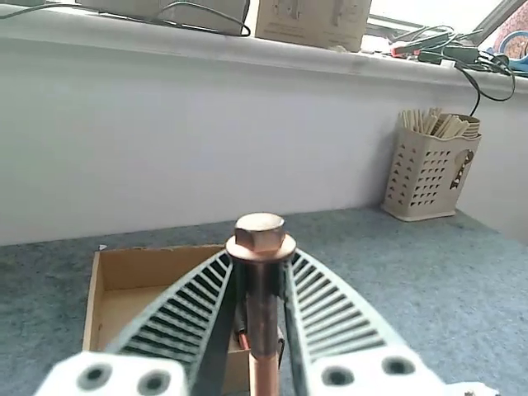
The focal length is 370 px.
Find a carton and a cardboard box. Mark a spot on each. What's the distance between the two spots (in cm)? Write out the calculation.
Carton: at (309, 20), depth ~ 49.0 cm
Cardboard box: at (124, 264), depth ~ 38.4 cm
Difference across the image ~ 36.3 cm
Depth difference = 49.0 - 38.4 = 10.6 cm
Straight-line distance = sqrt(difference across the image**2 + depth difference**2) = sqrt(36.3**2 + 10.6**2) = 37.8 cm
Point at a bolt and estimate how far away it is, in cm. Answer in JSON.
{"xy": [261, 239], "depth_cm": 11.3}
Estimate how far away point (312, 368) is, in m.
0.076
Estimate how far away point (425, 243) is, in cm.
59.6
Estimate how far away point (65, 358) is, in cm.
31.5
